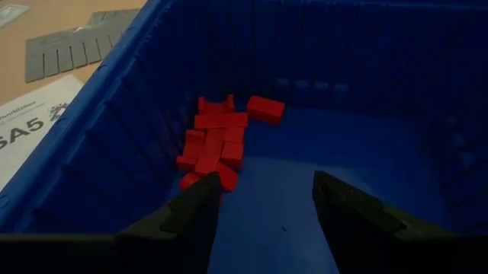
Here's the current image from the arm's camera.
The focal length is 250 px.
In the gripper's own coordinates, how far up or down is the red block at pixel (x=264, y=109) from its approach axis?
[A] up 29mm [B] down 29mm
[B] down 29mm
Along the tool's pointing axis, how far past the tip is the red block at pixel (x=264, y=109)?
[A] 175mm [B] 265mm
[B] 265mm
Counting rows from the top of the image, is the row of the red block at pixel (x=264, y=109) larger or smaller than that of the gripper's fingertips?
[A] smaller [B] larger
[A] smaller
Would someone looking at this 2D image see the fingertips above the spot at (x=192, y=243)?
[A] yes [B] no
[A] yes
